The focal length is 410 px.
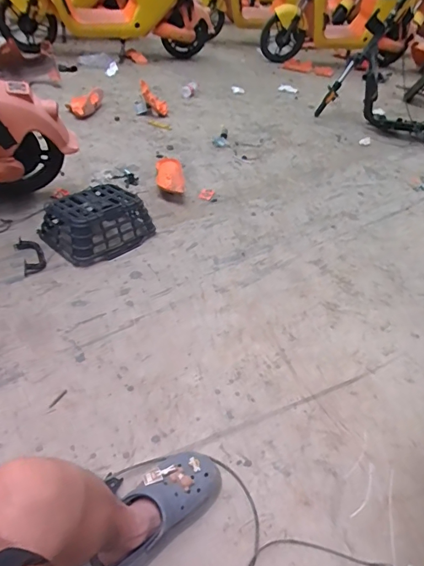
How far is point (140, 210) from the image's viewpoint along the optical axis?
1.28 meters

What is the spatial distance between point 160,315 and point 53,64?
157.7 cm

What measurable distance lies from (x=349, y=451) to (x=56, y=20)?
99.47 inches

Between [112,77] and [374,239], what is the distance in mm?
1709

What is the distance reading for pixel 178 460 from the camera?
30.14 inches

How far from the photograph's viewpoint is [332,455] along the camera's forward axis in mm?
858

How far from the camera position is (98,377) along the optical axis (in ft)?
3.06

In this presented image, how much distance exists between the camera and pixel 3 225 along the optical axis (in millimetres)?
1241

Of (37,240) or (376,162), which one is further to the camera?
(376,162)

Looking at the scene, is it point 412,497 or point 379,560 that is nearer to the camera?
point 379,560

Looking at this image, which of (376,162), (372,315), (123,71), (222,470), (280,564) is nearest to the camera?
(280,564)

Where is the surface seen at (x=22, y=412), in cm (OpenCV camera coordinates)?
(-39.6, 27.0, 84.8)

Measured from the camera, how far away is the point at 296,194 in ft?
5.47

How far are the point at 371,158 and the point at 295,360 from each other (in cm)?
141.1

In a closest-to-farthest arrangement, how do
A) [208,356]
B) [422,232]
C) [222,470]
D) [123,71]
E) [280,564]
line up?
1. [280,564]
2. [222,470]
3. [208,356]
4. [422,232]
5. [123,71]

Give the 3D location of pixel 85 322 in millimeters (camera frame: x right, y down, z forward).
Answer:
(-323, 102, 1038)

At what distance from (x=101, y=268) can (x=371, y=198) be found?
118.0 centimetres

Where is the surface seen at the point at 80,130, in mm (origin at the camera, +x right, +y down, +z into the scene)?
(-556, -647, 1716)

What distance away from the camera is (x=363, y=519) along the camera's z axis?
2.515 feet

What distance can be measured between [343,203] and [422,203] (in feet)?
1.23

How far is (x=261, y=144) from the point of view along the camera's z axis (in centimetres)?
197.3

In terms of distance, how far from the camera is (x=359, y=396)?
38.48 inches

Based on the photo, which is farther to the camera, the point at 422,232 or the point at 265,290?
the point at 422,232
